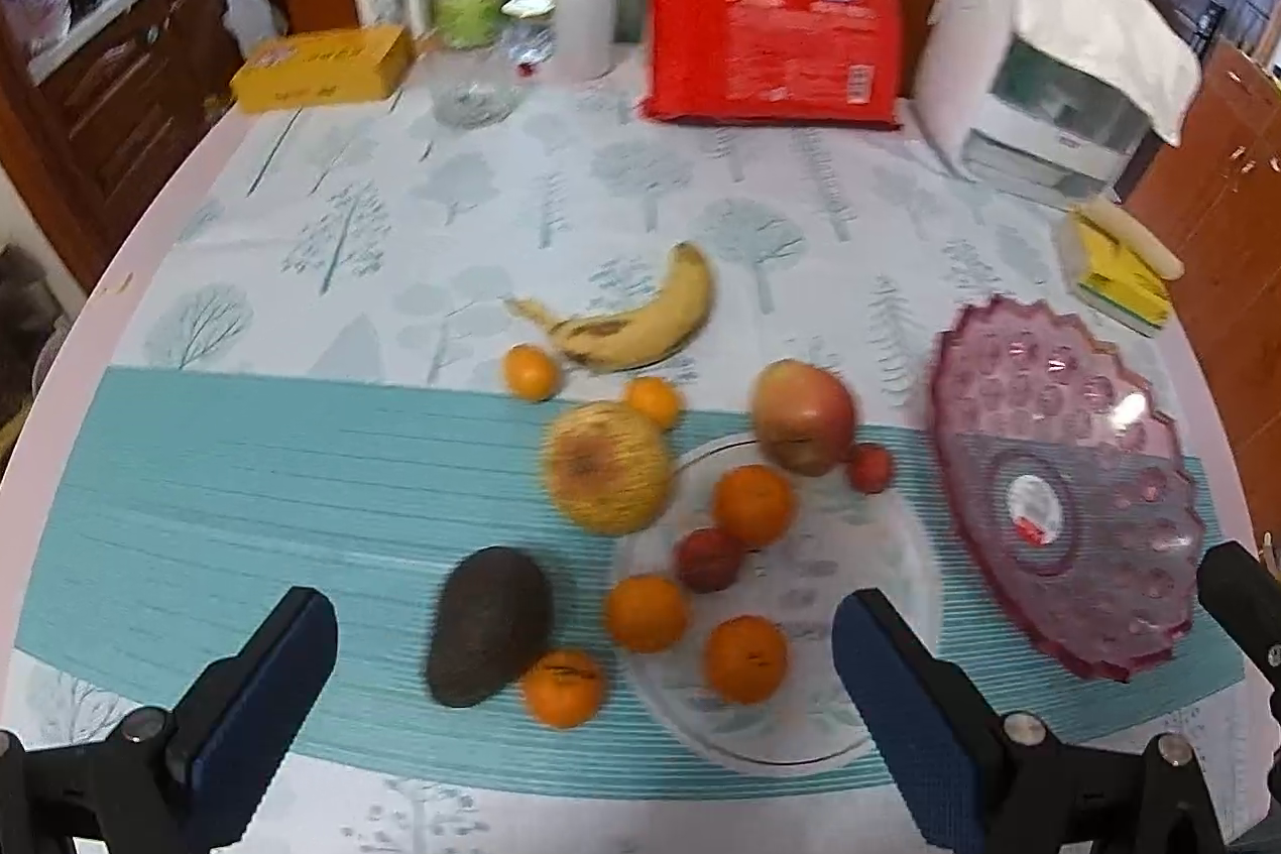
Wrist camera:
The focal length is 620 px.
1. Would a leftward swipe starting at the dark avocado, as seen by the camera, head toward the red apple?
no
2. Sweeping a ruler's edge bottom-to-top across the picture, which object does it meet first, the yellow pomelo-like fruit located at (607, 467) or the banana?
the yellow pomelo-like fruit
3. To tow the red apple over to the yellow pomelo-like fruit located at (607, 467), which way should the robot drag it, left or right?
left
